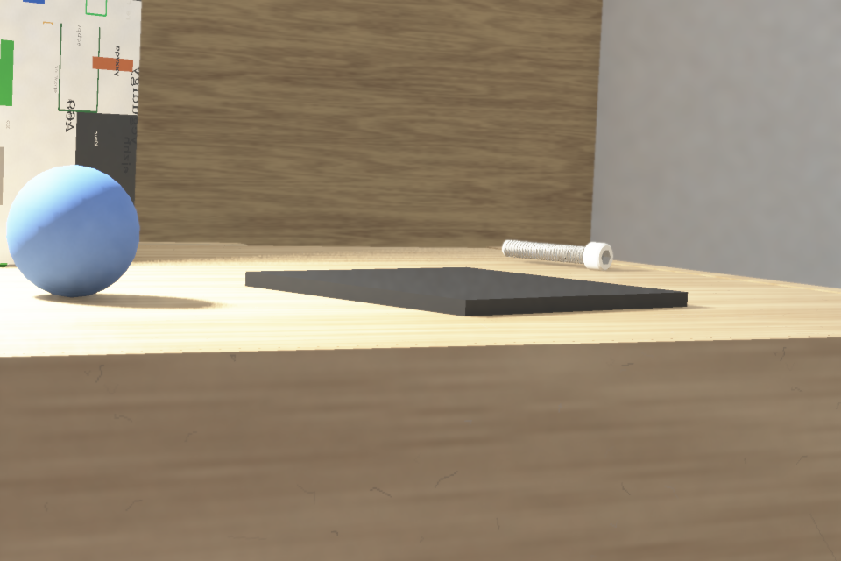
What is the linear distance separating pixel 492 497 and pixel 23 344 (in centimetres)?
10.3

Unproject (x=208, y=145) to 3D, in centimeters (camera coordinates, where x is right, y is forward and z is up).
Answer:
(-43.7, 402.5, 27.6)

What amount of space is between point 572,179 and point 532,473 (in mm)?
4209

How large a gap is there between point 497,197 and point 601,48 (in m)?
0.457

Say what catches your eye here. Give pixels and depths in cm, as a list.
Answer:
- tile [466,290]: 49.4 cm

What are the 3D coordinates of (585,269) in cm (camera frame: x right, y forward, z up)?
(5.6, 66.0, 0.4)

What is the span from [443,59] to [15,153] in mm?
3829

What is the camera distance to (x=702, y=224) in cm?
433.9

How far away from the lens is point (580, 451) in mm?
419

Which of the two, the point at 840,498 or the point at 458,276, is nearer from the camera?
the point at 840,498

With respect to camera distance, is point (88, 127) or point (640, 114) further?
point (640, 114)

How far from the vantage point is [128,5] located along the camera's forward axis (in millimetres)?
590

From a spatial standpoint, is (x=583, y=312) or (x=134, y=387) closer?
(x=134, y=387)

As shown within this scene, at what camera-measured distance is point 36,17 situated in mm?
557

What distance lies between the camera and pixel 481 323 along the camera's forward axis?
45.2 cm

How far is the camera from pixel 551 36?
4.525 meters

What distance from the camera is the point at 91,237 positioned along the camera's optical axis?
0.455 metres

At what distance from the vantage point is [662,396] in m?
0.429
